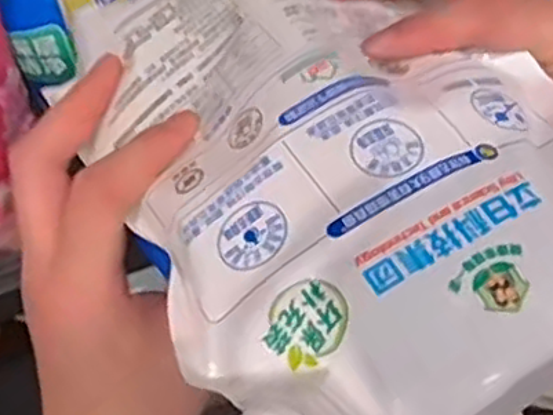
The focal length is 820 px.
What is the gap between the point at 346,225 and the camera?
261 mm

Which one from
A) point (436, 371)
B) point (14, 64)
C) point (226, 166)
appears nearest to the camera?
point (436, 371)

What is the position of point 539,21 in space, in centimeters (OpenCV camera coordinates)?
(10.9, -7.7, 32.9)

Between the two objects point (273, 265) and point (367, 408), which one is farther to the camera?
point (273, 265)

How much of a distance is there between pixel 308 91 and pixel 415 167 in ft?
0.168

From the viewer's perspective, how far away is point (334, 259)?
0.834ft

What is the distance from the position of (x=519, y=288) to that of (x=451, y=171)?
1.85 inches

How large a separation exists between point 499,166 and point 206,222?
101mm

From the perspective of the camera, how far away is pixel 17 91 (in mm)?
409

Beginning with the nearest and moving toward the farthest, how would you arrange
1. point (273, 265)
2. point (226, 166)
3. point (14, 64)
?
point (273, 265)
point (226, 166)
point (14, 64)

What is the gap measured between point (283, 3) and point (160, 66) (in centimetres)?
5.7

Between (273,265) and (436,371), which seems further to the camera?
(273,265)

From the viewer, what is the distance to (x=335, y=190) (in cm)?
26.8

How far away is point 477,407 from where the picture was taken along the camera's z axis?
0.764ft

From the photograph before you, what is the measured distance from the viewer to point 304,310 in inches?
9.78

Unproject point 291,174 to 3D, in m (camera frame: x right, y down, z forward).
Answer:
(0.005, -0.011, 0.277)

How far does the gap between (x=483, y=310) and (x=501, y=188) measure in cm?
4.5

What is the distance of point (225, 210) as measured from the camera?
0.281 metres

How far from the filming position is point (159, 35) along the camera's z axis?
13.81 inches

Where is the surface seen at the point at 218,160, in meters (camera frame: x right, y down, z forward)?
(-0.020, -0.017, 0.302)

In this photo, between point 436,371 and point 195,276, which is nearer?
point 436,371

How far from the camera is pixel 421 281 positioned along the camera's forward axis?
24.7 cm

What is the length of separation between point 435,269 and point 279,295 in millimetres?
49
